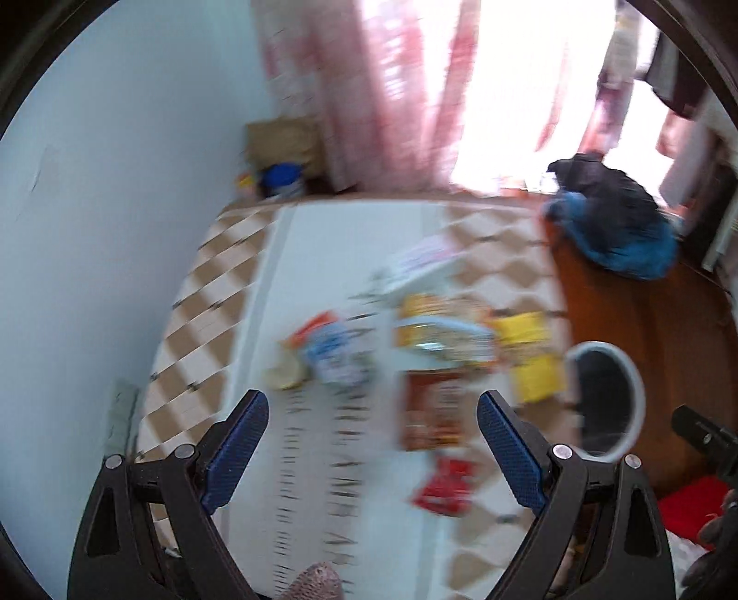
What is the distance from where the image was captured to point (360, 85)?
56.3 cm

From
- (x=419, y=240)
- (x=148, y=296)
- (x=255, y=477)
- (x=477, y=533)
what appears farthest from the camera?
(x=148, y=296)

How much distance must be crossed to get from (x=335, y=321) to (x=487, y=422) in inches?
8.61

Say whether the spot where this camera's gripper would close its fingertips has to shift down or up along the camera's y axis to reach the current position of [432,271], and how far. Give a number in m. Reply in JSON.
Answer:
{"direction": "up", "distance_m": 0.081}

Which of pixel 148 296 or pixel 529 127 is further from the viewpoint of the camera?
pixel 529 127

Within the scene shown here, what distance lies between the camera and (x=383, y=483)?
240 millimetres

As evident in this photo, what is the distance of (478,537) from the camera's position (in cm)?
20.1

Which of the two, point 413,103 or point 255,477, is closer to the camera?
point 255,477

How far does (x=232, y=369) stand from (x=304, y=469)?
0.148m

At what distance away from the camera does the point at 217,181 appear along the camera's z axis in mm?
805

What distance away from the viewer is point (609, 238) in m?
0.663

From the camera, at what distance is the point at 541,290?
12.62 inches

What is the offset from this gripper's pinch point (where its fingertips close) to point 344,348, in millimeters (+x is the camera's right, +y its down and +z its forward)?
(-26, 0, 145)

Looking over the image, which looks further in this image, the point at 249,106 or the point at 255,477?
the point at 249,106

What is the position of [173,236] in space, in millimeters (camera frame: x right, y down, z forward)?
(-578, -221, 654)

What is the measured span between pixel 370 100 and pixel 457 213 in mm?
519

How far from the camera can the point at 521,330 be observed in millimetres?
289

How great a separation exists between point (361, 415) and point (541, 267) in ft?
0.997

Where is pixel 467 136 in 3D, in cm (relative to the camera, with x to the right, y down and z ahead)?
(32.0, -58.3, 76.5)

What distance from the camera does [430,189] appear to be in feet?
3.221

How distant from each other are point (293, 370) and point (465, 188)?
0.986 metres

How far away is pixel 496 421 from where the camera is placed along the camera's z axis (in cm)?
8.9

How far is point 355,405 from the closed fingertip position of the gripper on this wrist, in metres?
0.163

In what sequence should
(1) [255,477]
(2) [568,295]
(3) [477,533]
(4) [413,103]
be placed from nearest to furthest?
(3) [477,533], (1) [255,477], (4) [413,103], (2) [568,295]

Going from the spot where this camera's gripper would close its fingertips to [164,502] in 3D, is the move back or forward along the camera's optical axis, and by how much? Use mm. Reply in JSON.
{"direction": "back", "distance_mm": 87}

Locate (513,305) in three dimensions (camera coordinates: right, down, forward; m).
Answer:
(0.174, -0.008, 0.315)
